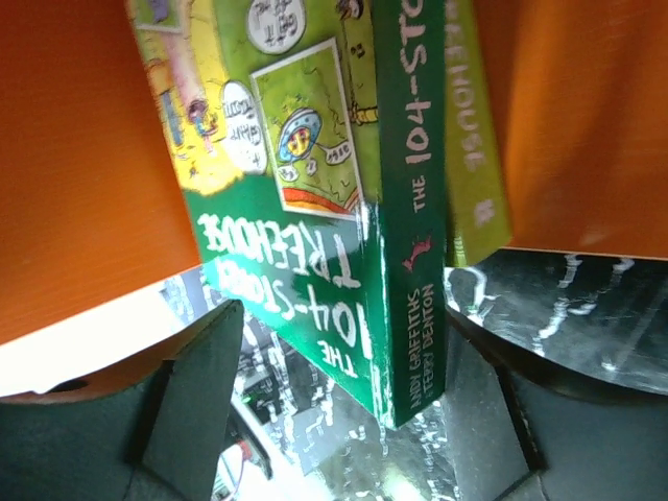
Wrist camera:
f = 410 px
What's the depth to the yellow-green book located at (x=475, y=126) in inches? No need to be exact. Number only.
4
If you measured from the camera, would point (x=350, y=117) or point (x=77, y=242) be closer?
point (x=350, y=117)
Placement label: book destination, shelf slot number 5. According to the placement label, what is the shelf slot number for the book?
Slot number 5.
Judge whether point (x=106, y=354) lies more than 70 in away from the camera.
no
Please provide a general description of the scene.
A gripper with two dark fingers is positioned around a green illustrated book with white lettering. Another book with a yellow-green spine stands beside it, between orange surfaces. A dark surface with white markings and some blurry clutter are visible in the background.
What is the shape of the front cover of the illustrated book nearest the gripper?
Rectangular.
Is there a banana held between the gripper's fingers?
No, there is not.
